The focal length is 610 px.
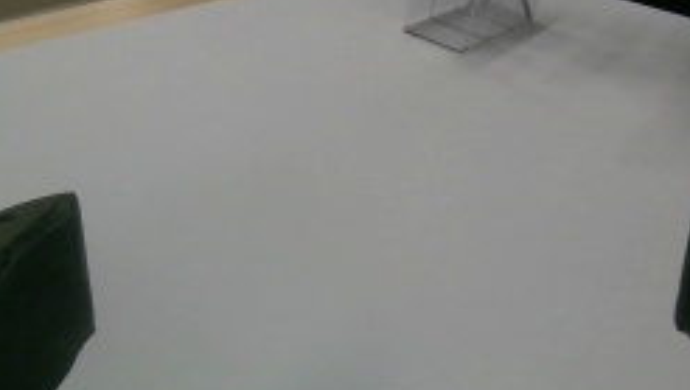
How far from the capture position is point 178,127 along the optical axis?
0.34m

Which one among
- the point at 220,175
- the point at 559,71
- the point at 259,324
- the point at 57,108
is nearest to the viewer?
the point at 259,324

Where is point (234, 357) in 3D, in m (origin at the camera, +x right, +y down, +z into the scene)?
(-0.041, 0.059, 0.223)

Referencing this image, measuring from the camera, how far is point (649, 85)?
0.46 meters

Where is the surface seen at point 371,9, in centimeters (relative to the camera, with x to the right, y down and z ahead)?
(2.3, -16.2, 52.9)

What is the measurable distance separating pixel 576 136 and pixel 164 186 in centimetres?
25.1

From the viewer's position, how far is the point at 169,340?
0.23m

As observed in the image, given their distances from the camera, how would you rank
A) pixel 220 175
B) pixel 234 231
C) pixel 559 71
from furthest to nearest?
pixel 559 71
pixel 220 175
pixel 234 231

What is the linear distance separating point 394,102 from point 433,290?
16.6 cm

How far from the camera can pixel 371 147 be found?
1.140ft

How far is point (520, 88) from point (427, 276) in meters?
0.22

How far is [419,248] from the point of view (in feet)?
0.93

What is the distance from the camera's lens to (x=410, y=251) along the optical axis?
0.28m

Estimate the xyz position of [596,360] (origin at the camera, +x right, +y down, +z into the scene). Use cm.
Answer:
(9.7, 6.4, 24.1)

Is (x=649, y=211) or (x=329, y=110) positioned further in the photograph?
(x=329, y=110)

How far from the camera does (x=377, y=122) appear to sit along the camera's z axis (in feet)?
1.22

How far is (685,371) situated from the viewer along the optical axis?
242 millimetres

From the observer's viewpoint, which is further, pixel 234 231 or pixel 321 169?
pixel 321 169

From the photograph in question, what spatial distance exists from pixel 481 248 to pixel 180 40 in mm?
274

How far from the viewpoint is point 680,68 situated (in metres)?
0.49

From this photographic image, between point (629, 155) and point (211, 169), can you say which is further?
point (629, 155)

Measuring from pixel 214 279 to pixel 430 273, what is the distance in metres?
0.09

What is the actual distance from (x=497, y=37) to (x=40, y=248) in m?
0.48
